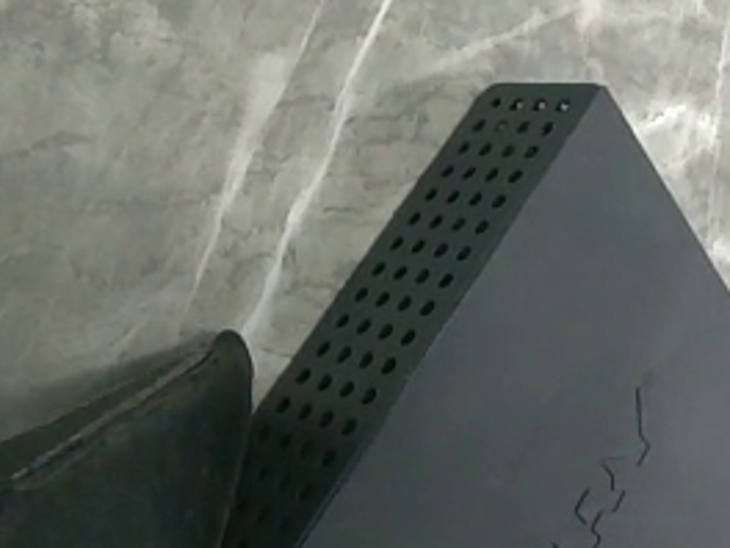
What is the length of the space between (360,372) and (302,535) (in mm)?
25

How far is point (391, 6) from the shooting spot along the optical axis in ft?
0.559

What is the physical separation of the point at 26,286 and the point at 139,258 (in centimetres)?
1.5

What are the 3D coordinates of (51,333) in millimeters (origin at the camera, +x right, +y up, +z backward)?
(-38, -7, -143)

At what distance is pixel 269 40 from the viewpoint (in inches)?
6.21

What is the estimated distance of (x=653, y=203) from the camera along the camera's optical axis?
6.83 inches

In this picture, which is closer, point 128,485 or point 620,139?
point 128,485

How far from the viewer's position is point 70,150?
142 millimetres

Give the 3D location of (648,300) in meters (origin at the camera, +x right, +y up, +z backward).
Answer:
(0.046, -0.004, -0.174)

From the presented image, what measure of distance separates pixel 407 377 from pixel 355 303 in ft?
0.076

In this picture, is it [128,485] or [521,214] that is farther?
[521,214]

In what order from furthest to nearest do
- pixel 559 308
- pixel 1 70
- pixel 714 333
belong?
pixel 714 333
pixel 559 308
pixel 1 70

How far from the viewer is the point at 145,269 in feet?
0.493

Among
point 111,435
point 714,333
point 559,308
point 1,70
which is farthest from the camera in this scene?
point 714,333

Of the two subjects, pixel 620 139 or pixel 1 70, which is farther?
pixel 620 139

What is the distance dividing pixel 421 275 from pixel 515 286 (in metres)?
0.014

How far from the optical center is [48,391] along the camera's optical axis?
14.4 centimetres

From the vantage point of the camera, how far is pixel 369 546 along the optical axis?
142 millimetres

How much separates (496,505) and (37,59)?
0.084 meters

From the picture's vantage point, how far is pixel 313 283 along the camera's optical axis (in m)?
0.167

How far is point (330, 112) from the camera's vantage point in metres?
0.165

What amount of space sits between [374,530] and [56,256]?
0.053 metres

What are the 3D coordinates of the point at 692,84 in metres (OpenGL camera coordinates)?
(0.069, 0.040, -0.222)
